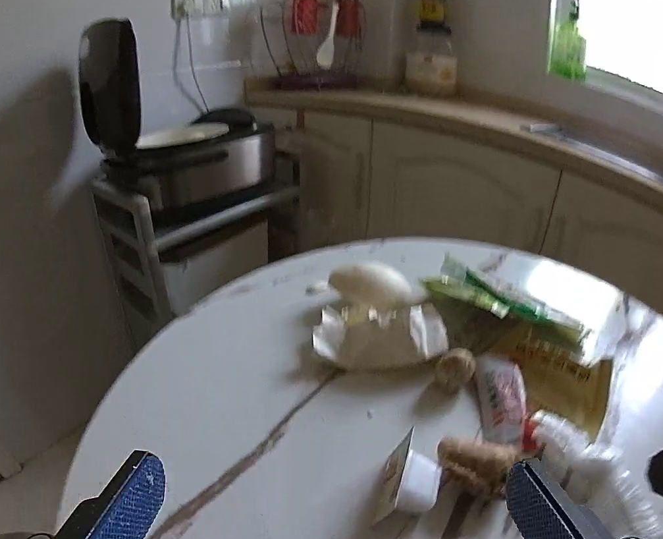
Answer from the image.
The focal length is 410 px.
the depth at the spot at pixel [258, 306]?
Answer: Roughly 13.9 inches.
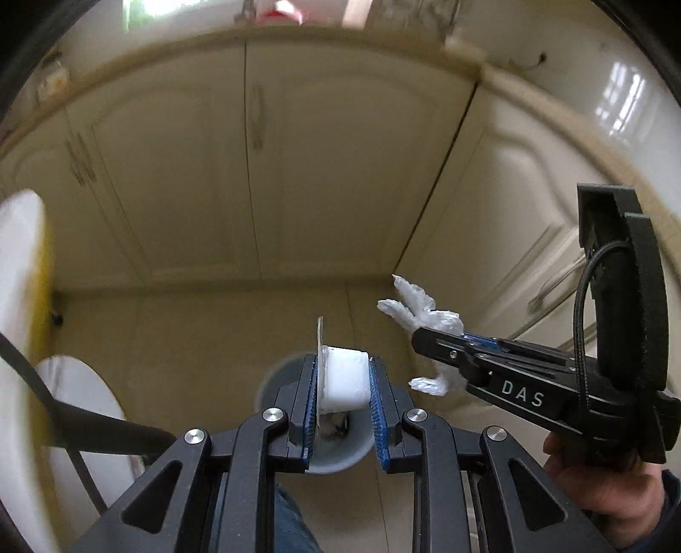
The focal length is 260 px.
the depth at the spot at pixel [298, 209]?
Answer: Roughly 25.1 inches.
